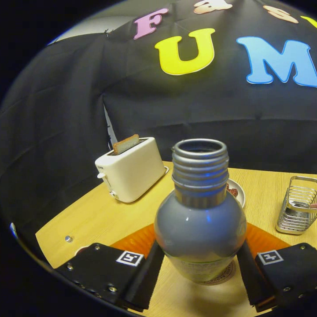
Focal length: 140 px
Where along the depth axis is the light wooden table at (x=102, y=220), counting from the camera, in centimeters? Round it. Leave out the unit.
40
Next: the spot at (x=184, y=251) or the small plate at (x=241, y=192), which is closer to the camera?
spot at (x=184, y=251)
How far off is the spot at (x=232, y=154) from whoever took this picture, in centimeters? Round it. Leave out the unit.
53
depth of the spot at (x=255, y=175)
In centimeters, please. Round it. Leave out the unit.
40
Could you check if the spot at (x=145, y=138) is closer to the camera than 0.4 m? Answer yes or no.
no
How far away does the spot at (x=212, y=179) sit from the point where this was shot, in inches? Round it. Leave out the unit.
3
